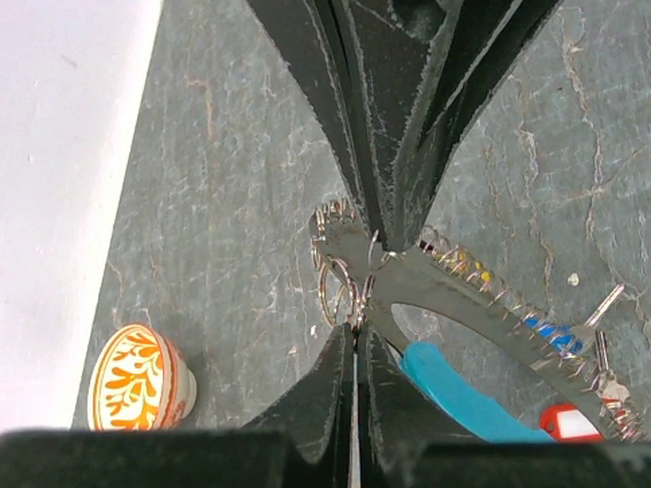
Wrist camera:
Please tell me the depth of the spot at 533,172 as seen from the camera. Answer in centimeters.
Approximately 33.9 cm.
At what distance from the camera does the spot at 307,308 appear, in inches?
Approximately 17.0 in.
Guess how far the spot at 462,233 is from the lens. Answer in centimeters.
Approximately 36.0 cm.
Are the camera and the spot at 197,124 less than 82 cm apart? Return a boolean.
True
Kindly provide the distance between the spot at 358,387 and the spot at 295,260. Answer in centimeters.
Approximately 35.6 cm.
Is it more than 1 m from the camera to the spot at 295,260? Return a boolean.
False
